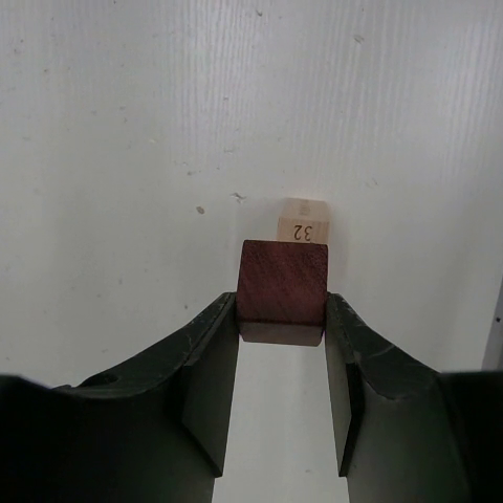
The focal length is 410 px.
depth from camera, the light tan block near [304, 222] vs the dark reddish-brown block near [280, 301]: farther
Toward the light tan block near [304, 222], the dark reddish-brown block near [280, 301] must move in the image in this vertical direction: up.
